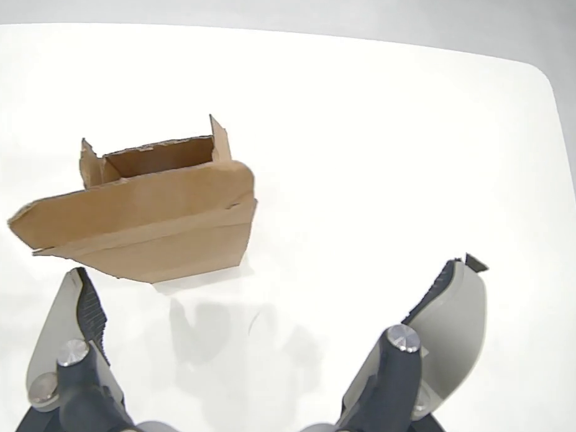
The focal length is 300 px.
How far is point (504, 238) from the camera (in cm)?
28.1
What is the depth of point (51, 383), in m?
0.081
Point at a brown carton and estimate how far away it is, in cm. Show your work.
Location: (155, 220)
Edge pixels: (11, 230), (253, 188)
Apparent span = sqrt((253 - 11)^2 + (230 - 188)^2) = 246 px
Physical span ≈ 7.8 cm
Depth = focal length * physical span / apparent span = 300 * 7.8 / 246 = 9.5 cm
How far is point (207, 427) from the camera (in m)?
0.244
